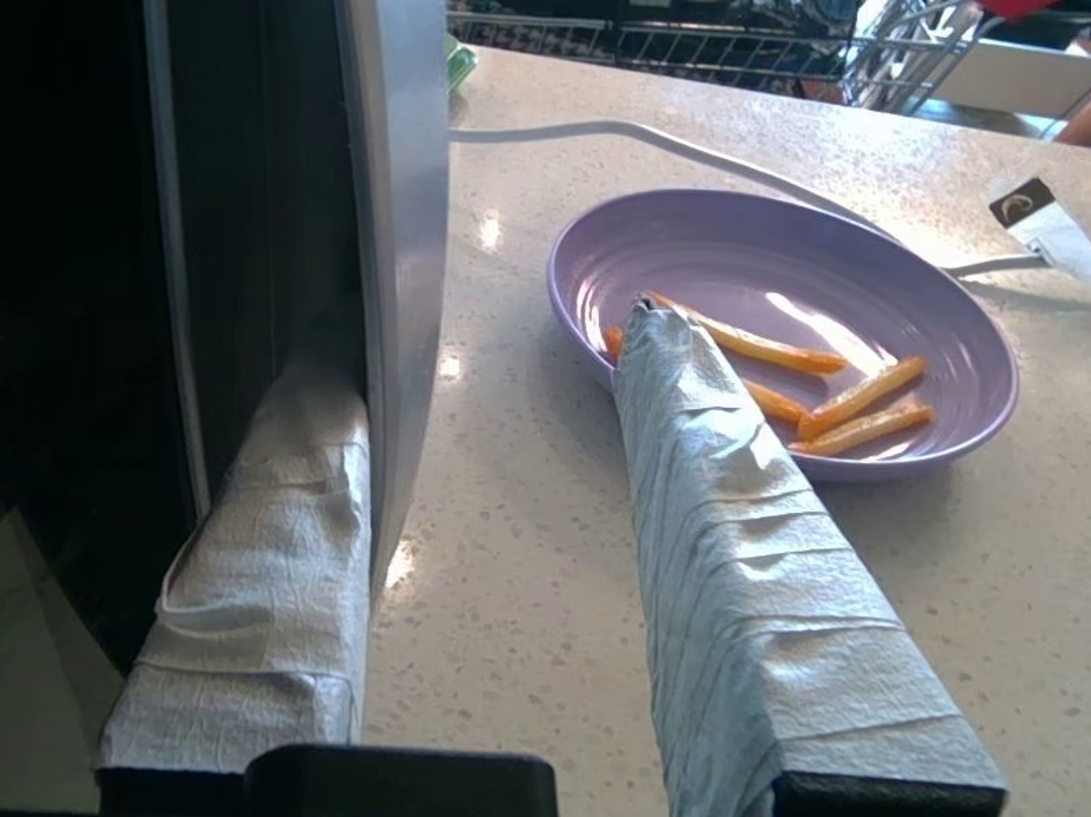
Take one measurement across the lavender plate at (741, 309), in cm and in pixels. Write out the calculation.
Physical size ≈ 19.1 cm
Opposite edges: (564, 229), (1001, 426)
Apparent size = sqrt((1001 - 564)^2 + (426 - 229)^2) = 479 px
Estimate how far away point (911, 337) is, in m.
0.401
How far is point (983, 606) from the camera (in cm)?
31.0
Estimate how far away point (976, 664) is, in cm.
29.1
